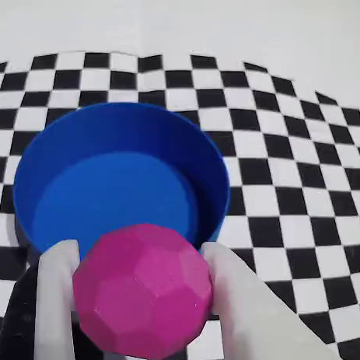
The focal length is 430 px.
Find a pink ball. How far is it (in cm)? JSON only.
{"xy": [143, 299], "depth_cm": 9.2}
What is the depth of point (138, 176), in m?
0.245
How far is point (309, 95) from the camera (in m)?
0.308
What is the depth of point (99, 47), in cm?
31.5
